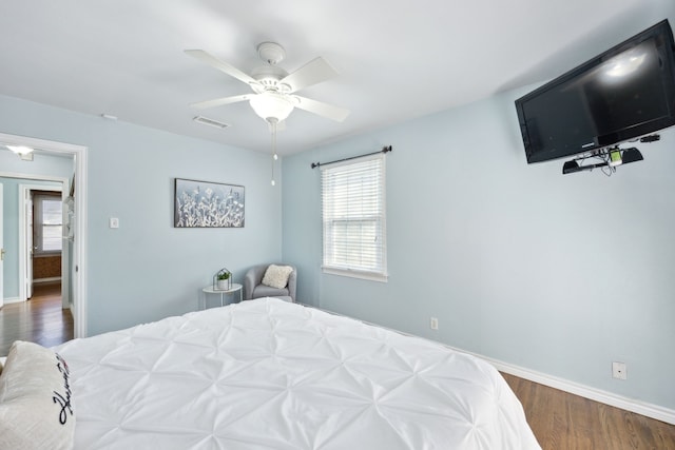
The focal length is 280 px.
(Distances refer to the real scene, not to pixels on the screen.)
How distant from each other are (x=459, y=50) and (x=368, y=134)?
5.43ft

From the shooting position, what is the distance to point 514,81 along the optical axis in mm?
2307

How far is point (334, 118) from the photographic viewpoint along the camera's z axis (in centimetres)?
210

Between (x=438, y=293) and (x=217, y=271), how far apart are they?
2829 millimetres

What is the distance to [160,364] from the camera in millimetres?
1369

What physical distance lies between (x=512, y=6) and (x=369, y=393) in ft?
6.80

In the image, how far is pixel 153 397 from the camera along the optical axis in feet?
3.62

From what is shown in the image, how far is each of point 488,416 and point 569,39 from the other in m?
2.25

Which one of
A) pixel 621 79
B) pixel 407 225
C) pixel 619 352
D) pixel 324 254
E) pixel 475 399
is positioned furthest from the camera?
pixel 324 254

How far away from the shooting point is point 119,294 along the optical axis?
3.05 meters

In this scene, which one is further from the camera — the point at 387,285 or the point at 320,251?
the point at 320,251

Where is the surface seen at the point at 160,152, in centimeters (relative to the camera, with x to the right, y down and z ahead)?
(-211, -87, 335)

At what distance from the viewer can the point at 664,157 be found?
1.87 meters

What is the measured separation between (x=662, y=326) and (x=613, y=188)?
0.98m

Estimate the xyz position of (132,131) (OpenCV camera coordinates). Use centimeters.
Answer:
(-229, -105, 314)

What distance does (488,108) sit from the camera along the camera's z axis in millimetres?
2580

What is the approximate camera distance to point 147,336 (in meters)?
1.70

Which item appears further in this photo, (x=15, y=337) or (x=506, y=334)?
(x=15, y=337)

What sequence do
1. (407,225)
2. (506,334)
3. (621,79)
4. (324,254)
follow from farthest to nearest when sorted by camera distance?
(324,254), (407,225), (506,334), (621,79)

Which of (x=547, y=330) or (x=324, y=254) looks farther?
(x=324, y=254)

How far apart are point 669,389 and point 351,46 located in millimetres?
3111

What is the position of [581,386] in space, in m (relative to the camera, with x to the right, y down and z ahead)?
(1.89, 1.25, 2.17)

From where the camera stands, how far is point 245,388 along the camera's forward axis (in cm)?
117
